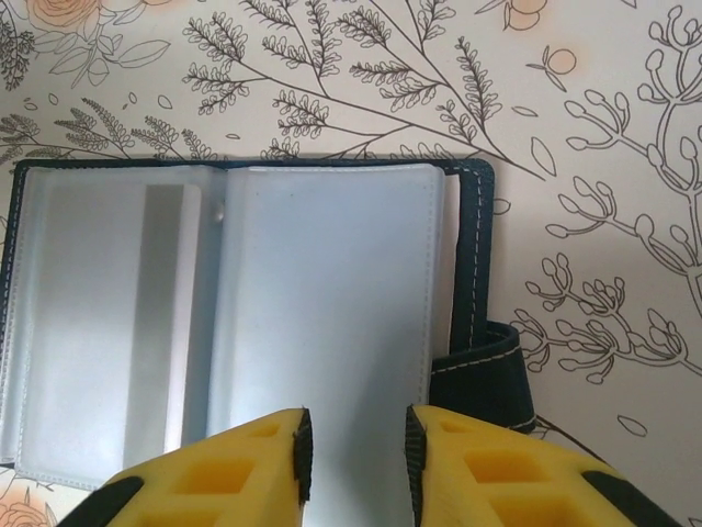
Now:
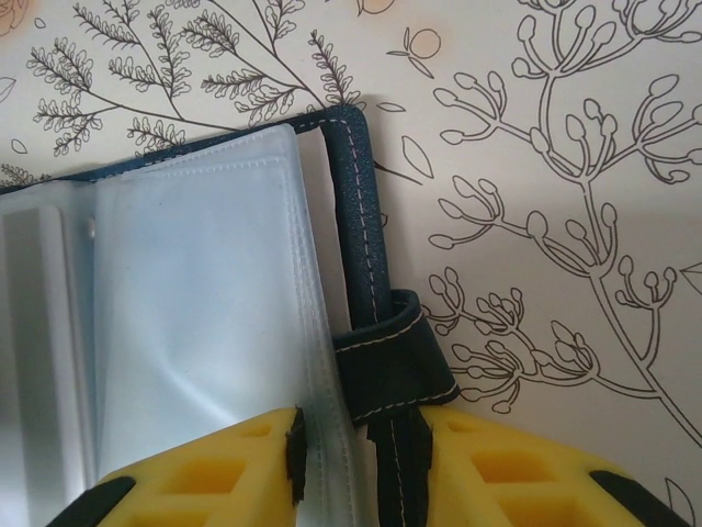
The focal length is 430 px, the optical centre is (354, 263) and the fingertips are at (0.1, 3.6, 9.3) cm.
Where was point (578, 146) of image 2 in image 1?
[689, 164]
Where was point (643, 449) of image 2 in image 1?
out of view
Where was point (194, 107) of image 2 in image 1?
[341, 87]
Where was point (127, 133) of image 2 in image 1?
[273, 102]
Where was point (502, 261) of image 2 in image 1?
[610, 254]
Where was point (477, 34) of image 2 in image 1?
[610, 59]
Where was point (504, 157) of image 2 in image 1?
[621, 166]
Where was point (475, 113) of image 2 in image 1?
[600, 126]
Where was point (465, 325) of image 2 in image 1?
[570, 304]
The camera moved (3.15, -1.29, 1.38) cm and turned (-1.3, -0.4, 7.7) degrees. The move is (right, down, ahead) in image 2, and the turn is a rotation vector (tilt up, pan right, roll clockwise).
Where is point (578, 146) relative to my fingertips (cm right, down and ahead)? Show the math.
Match in image 1: (689, 164)
Lens distortion: small
Corrected for the turn = (689, 164) rotated by (1.3, 0.4, -7.7) degrees = (679, 108)
Shift in x = 679 - 578 = 101 px
Pixels from centre = 679 - 354 = 325 px
Depth = (focal length * move right - pixels from centre * move ahead) / shift = (430 * 3.15 - 325 * 1.38) / 101 = (1354.5 - 448.5) / 101 = 906 / 101 = 9.0 cm
Right of the camera = (x - centre x) * depth / focal length = (578 - 354) * 9.0 / 430 = 4.7 cm
Down from the camera = (y - centre y) * depth / focal length = (146 - 263) * 9.0 / 430 = -2.4 cm
From the fingertips = (right, down, depth) - fingertips = (4.7, -2.4, 9.0) - (0.1, 3.6, 9.3) = (4.6, -6.0, -0.3) cm
Between the fingers? no
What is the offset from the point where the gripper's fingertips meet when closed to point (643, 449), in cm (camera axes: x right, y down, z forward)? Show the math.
Match in image 1: out of view, so can't triangulate
Depth by eye ≈ 8.3 cm
Right of the camera = (x - centre x) * depth / focal length = (643 - 354) * 8.3 / 430 = 5.6 cm
Down from the camera = (y - centre y) * depth / focal length = (449 - 263) * 8.3 / 430 = 3.6 cm
From the fingertips = (right, down, depth) - fingertips = (5.6, 3.6, 8.3) - (0.1, 3.6, 9.3) = (5.5, 0.0, -1.0) cm
Between the fingers? no
